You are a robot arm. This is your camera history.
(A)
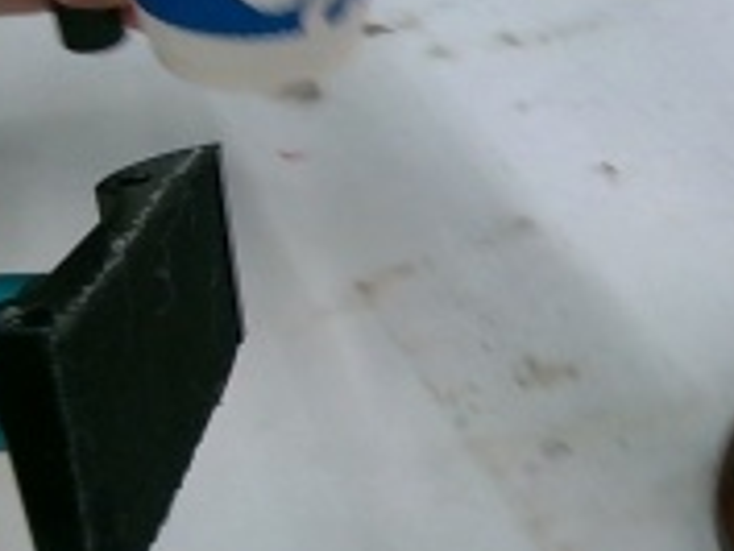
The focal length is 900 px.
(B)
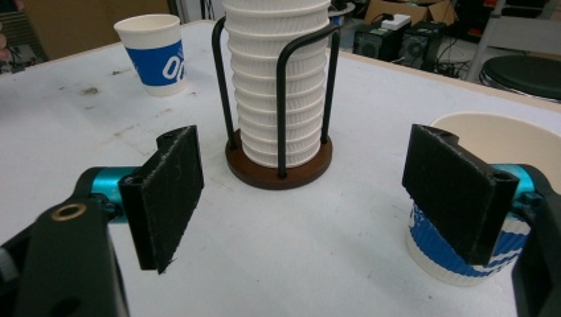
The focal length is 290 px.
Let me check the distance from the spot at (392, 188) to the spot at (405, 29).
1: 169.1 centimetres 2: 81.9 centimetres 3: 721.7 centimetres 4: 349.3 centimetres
1
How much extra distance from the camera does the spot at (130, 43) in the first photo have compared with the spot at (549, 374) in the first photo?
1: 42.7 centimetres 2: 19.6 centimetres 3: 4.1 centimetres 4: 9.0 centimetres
2
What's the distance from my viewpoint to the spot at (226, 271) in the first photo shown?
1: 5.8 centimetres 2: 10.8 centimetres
2
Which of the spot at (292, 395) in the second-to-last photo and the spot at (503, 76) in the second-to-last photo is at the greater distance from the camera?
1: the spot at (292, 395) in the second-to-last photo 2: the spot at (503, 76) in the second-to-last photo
2
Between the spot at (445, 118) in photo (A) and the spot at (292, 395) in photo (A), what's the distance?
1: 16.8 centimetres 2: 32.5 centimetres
1
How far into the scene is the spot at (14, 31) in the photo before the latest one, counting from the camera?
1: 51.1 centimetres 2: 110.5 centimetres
1
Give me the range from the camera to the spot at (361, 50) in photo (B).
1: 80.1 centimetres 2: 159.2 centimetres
2
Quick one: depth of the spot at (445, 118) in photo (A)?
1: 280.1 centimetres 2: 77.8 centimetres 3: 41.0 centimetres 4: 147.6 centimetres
3
